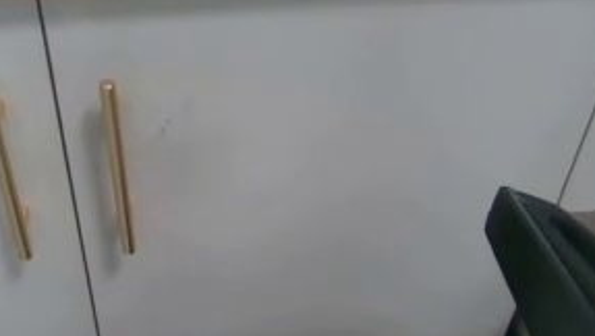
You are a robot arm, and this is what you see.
Distance from camera to pixel (108, 19) minus distance to pixel (575, 328): what is it in meters?
0.318 meters
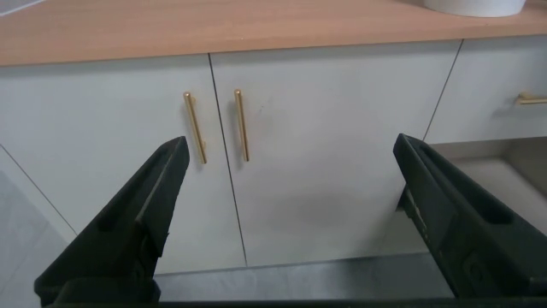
Distance from camera to pixel (197, 238) minus distance to pixel (103, 198): what is it in meters?
0.133 meters
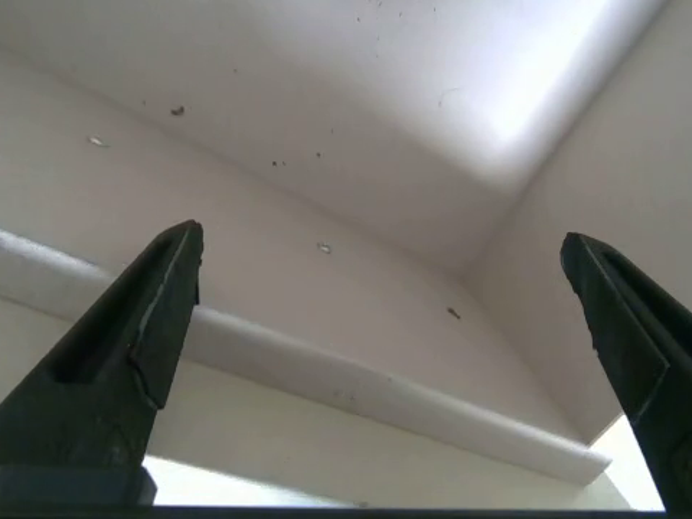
Distance from camera to pixel (417, 178) minus distance to pixel (665, 405): what is it in meters?
0.186 meters
